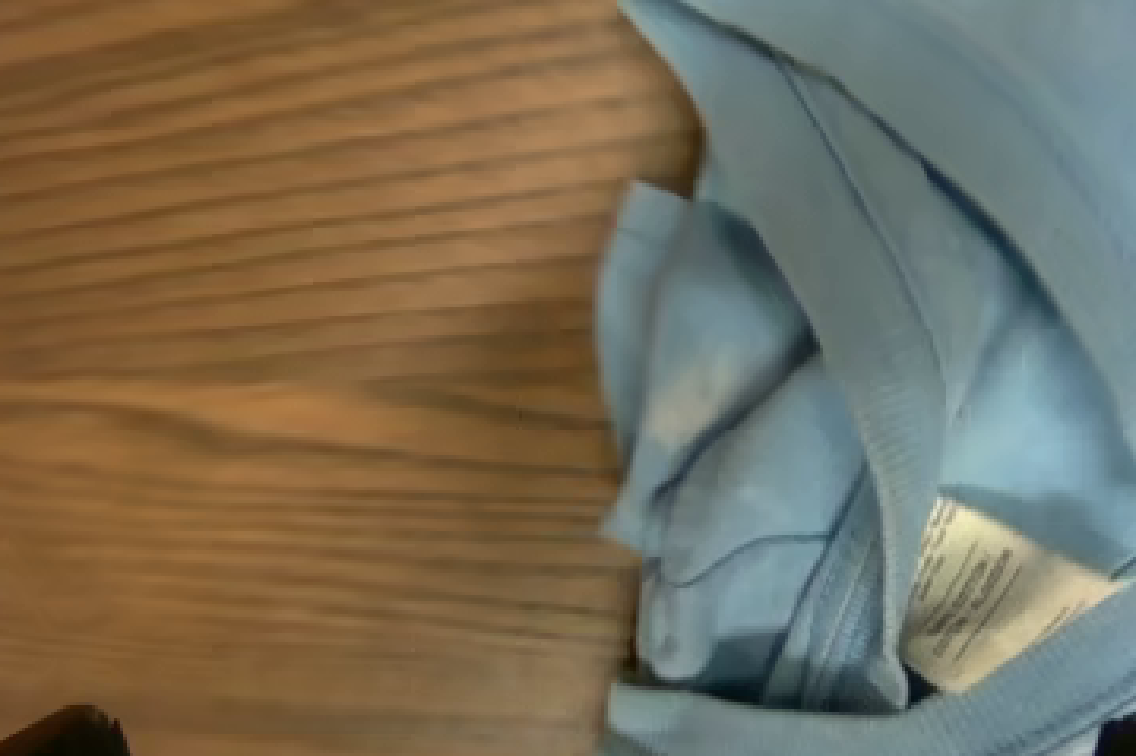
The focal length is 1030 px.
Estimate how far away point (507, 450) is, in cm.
21.6
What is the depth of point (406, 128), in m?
0.209
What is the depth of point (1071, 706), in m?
0.200
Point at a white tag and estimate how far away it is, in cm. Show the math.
Location: (1001, 593)
Edge pixels: (956, 691), (1031, 541)
Span in pixels = sqrt((1031 - 956)^2 + (691 - 541)^2) = 168 px
True span: about 3.4 cm
Distance = focal length * true span / span in pixels = 1030 * 3.4 / 168 = 20.8 cm
